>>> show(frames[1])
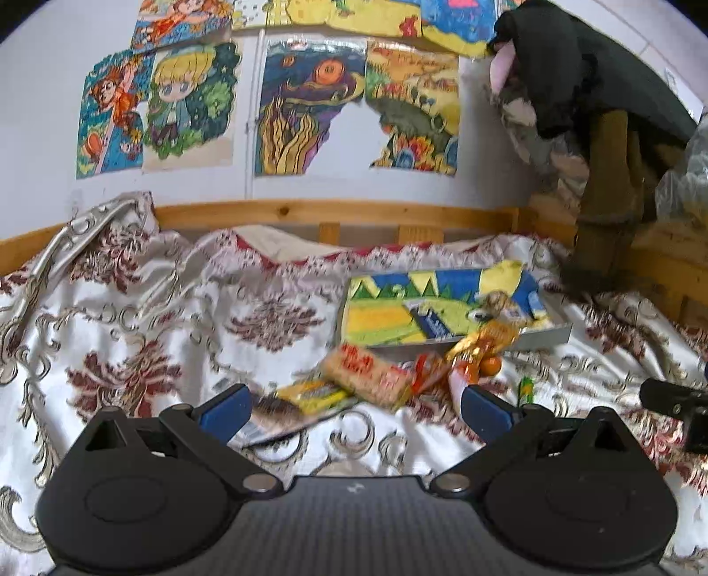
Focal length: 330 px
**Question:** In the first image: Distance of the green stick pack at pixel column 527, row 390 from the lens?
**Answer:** 0.352m

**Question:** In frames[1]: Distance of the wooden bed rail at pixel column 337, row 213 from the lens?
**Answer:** 0.730m

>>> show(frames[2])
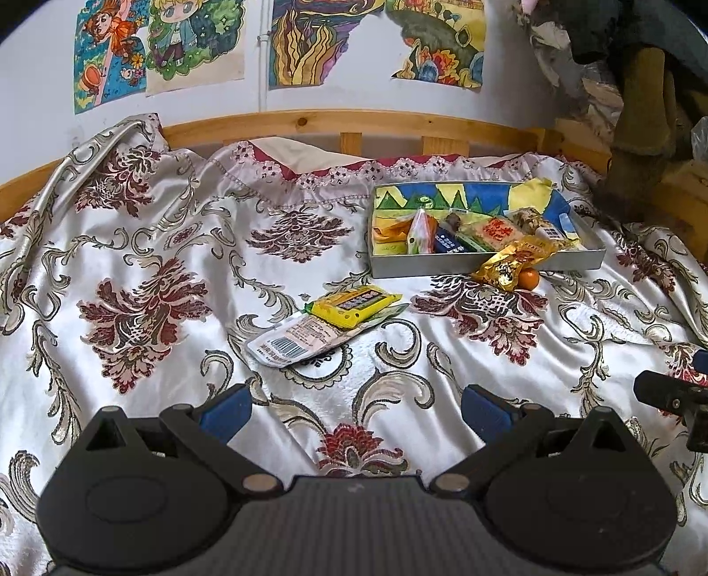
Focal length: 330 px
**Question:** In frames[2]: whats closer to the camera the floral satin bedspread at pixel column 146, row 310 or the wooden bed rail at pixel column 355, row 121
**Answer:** the floral satin bedspread

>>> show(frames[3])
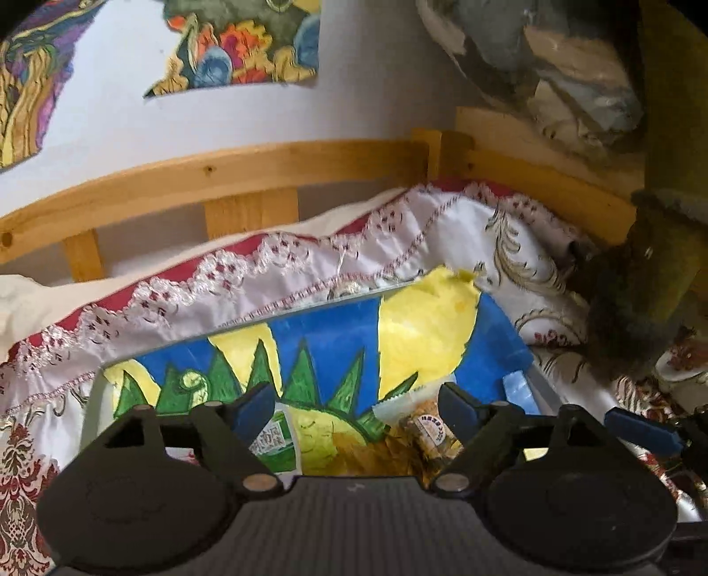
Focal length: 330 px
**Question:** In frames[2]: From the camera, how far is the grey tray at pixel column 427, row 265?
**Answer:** 0.409m

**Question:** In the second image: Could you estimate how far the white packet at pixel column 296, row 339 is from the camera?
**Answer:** 0.300m

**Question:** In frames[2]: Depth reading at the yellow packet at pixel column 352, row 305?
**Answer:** 0.335m

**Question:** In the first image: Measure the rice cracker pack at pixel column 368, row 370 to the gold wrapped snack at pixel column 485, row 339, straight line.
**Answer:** 0.156m

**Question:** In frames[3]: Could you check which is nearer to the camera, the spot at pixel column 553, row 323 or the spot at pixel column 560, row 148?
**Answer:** the spot at pixel column 553, row 323

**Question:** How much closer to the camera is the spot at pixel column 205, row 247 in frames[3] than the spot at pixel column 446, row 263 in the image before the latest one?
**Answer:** 0.093m

